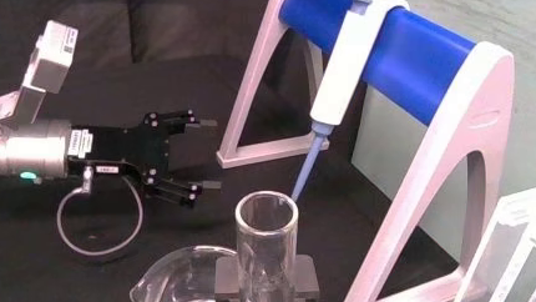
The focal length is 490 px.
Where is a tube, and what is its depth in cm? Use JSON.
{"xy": [266, 212], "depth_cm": 14.0}
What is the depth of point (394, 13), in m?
0.41
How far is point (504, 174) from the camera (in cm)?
78.5
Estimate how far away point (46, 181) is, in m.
0.60
